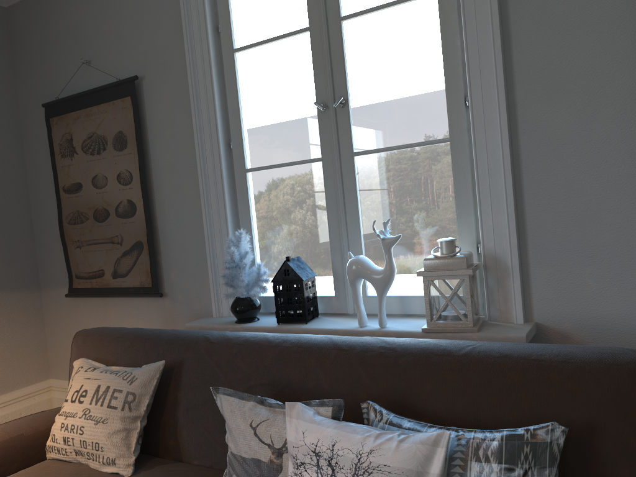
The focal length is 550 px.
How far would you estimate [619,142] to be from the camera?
1.76 metres

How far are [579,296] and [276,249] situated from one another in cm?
128

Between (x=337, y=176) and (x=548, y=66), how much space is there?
0.90 meters

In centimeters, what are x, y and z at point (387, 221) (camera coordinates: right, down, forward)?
(26, -5, 209)

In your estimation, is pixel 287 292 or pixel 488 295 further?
pixel 287 292

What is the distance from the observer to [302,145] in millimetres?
2422

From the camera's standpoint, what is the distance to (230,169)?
8.65ft

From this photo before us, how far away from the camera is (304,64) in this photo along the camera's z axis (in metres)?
2.38

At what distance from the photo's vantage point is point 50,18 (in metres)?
3.15

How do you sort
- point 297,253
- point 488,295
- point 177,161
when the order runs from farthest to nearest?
point 177,161
point 297,253
point 488,295

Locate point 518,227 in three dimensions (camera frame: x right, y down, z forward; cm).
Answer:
(71, -3, 194)

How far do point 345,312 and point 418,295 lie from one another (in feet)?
1.14

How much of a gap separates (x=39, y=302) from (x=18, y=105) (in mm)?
1214

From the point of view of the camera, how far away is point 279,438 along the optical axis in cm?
148

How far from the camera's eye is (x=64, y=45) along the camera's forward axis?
122 inches

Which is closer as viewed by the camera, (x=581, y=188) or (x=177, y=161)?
(x=581, y=188)

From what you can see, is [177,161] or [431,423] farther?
[177,161]

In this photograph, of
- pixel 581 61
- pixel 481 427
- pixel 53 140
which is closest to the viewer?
pixel 481 427

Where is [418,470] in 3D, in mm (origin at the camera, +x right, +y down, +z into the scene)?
(229, 535, 1250)

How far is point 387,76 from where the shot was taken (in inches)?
86.3

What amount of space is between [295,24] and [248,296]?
1.20 meters

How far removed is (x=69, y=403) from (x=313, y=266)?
3.60 feet

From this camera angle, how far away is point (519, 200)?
1935 mm
